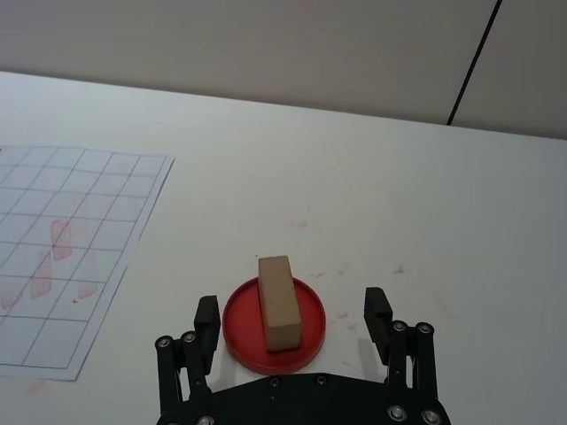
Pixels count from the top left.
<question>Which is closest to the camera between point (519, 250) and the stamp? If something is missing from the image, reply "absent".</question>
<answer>The stamp.</answer>
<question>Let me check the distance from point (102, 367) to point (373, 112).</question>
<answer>Around 0.368 metres.</answer>
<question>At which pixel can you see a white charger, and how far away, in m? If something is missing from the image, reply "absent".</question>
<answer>absent</answer>
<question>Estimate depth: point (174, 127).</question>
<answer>Around 0.368 metres.</answer>
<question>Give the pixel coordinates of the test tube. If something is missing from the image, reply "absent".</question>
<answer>absent</answer>
